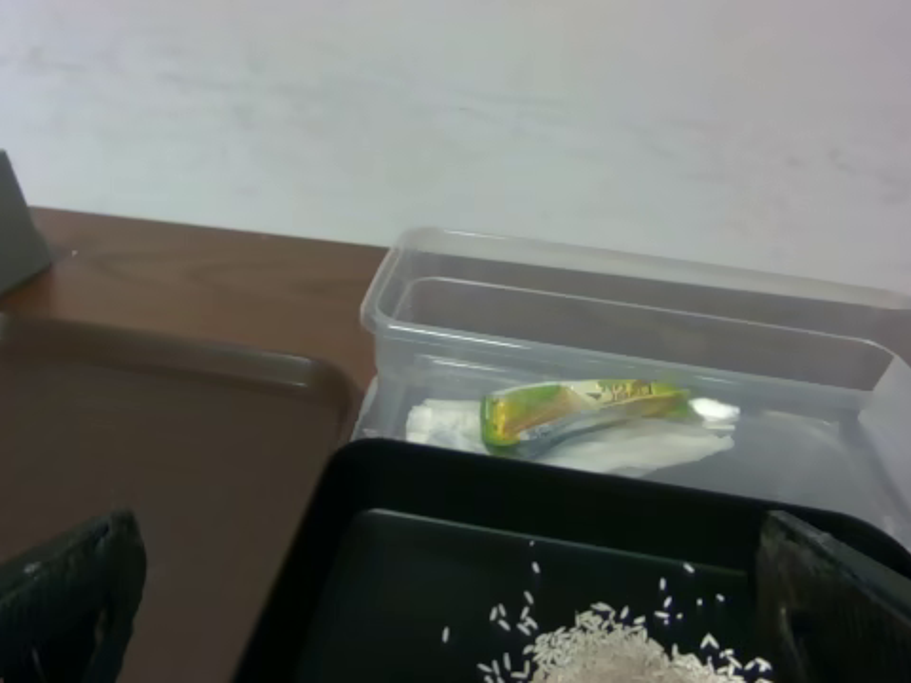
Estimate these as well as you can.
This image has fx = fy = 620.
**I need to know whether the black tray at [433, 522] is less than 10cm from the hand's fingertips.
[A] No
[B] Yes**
A

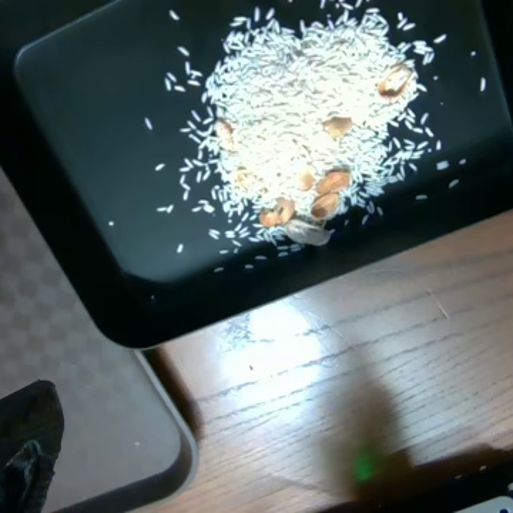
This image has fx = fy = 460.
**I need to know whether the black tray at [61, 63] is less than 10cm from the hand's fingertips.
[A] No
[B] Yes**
A

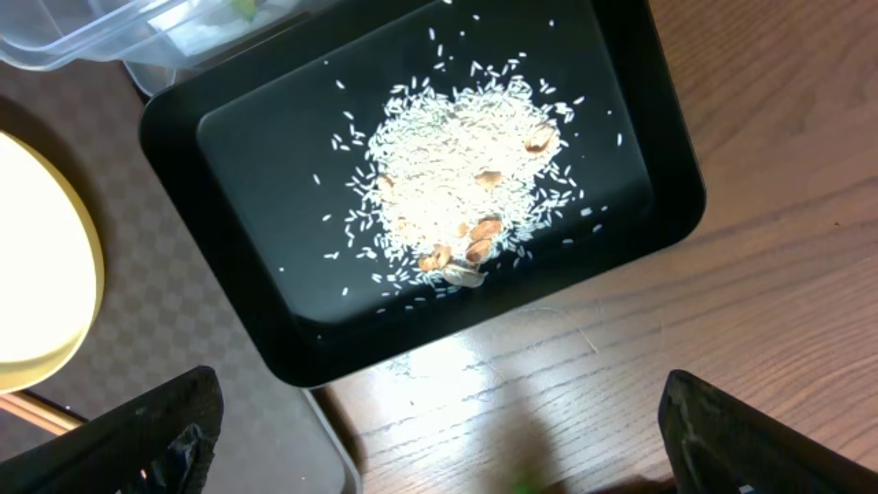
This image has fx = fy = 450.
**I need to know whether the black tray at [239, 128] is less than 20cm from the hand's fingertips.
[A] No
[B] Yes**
A

